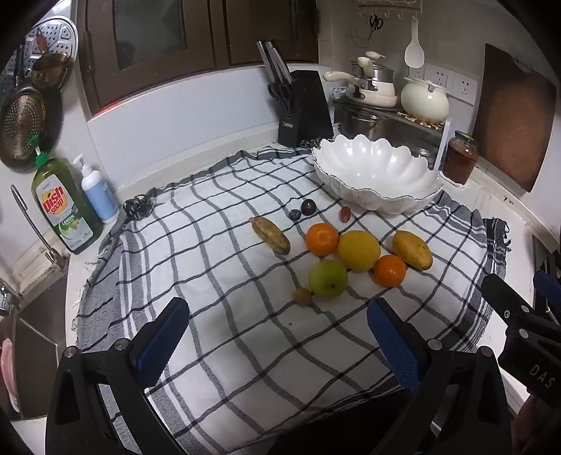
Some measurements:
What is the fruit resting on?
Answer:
It's lying on a white cloth with a dark grid of lines, spread over a kitchen counter.
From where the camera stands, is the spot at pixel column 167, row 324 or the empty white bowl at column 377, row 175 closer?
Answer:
spot at pixel column 167, row 324
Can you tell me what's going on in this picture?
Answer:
Black gripper fingers reach over a kitchen counter where assorted fruit lies on a checked cloth near a white bowl, with cookware and bottles around the edges.
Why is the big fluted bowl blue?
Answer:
It's actually white.
